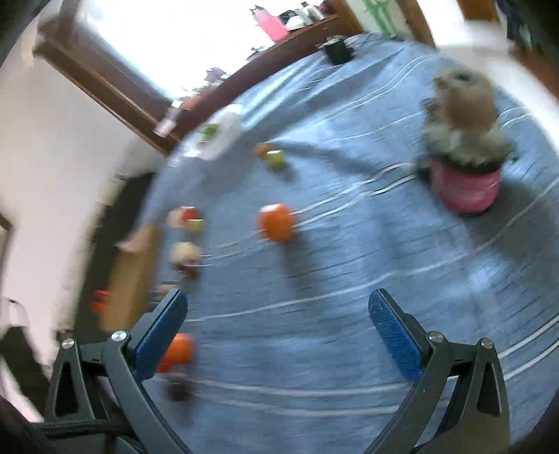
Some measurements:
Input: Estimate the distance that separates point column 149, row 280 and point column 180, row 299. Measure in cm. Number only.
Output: 31.5
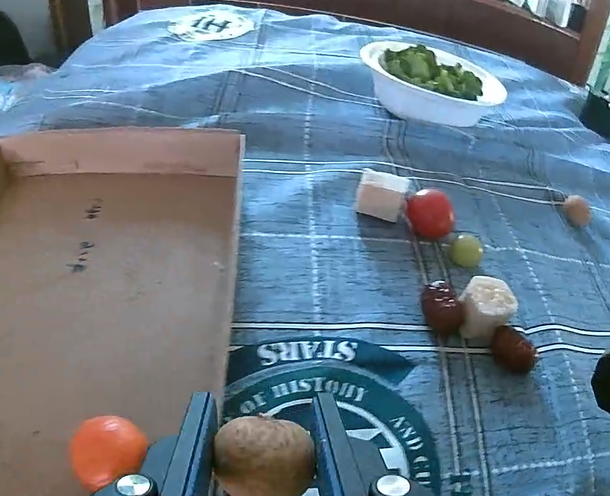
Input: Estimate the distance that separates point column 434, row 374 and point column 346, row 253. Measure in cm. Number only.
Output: 9.1
